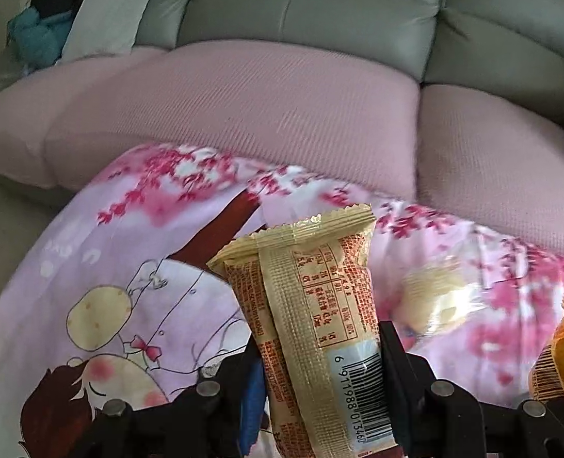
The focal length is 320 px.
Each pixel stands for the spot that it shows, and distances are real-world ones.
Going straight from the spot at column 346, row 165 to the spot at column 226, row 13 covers 738mm.
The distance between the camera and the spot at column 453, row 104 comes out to 592mm.
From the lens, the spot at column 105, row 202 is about 324mm away.
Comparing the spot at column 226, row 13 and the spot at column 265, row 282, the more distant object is the spot at column 226, row 13.
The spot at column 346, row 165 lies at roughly 408mm from the camera.
